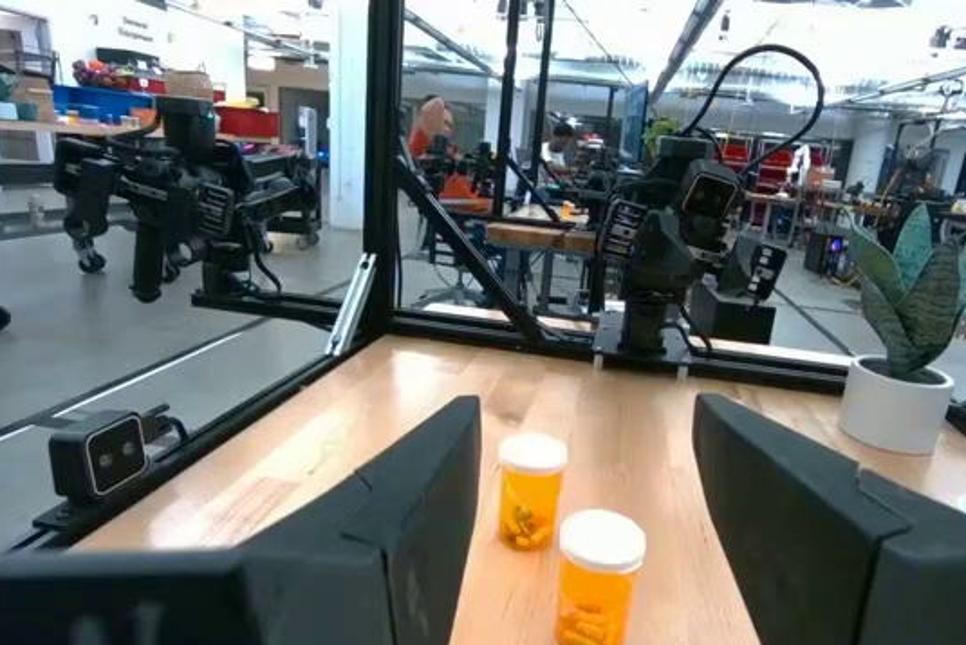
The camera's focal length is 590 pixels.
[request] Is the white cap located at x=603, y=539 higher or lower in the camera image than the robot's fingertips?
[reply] lower
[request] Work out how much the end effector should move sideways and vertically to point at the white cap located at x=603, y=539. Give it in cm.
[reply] 2.1 to the right, 15.6 down
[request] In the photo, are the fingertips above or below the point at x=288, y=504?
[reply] above
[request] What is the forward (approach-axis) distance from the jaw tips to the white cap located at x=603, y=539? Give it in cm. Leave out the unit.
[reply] 14.8
